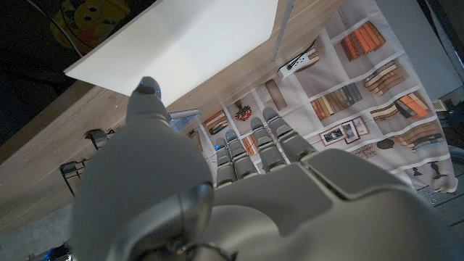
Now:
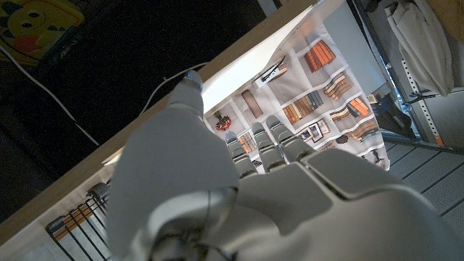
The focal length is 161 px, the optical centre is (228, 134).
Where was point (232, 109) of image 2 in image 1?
[253, 99]
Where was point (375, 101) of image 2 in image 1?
[443, 108]
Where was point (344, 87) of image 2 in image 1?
[393, 79]
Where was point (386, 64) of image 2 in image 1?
[462, 61]
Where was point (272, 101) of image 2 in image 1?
[299, 93]
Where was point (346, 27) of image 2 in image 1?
[407, 17]
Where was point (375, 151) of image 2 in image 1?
[434, 163]
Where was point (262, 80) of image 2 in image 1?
[288, 68]
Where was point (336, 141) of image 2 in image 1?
[377, 145]
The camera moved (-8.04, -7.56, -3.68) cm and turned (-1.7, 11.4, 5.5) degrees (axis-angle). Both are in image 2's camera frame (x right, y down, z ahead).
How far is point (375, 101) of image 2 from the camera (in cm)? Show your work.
Match in image 1: (443, 108)
Lens distortion: small
Without the rotation = (443, 108) rotated by (1.7, -11.4, -5.5) degrees = (370, 93)
Parallax in y = 93 - 101 = -8 px, too small to triangulate
Estimated depth ≈ 166.5 cm
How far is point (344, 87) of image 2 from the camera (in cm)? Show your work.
Match in image 1: (393, 79)
Lens distortion: small
Without the rotation = (393, 79) rotated by (1.7, -11.4, -5.5) degrees = (334, 71)
Parallax in y = 71 - 87 = -16 px
Pixels from centre = 71 - 134 = -63 px
Depth = (focal length * move down - pixels from centre * move ahead) / parallax = (161 * (-7.56) - (-63) * (-3.68)) / (-16) = (-1217.16 - 231.84) / (-16) = -1449 / (-16) = 90.6 cm
